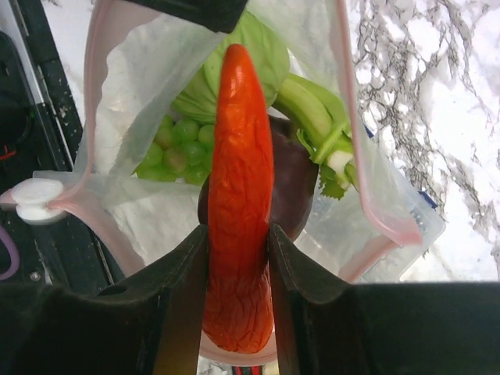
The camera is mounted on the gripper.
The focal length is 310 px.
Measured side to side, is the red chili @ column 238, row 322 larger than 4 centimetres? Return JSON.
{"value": false}

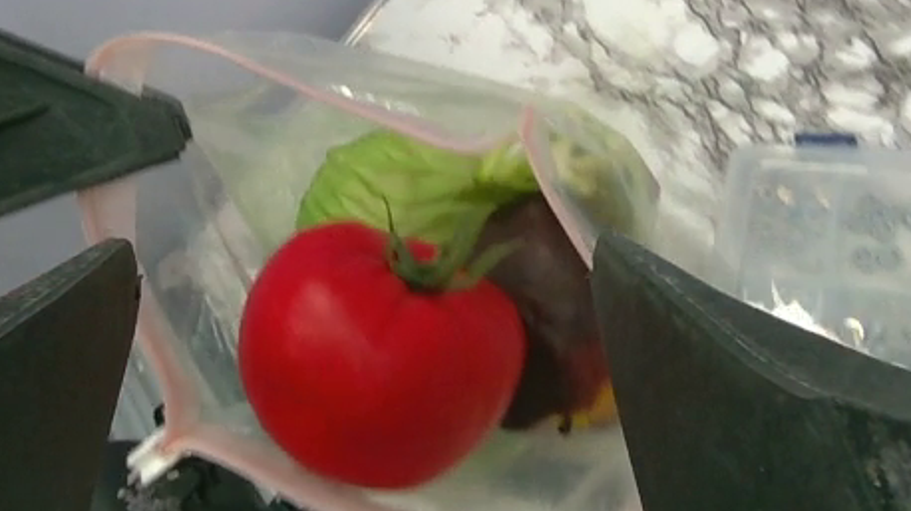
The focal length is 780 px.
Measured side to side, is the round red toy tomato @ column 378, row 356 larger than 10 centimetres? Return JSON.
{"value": false}

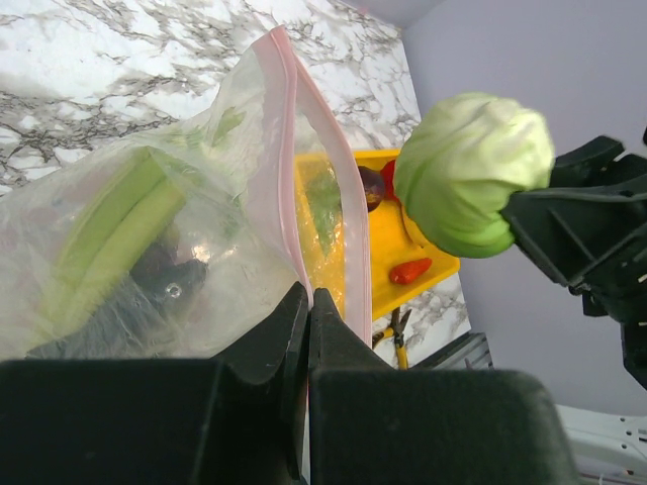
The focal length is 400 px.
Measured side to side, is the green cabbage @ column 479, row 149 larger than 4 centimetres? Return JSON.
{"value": true}

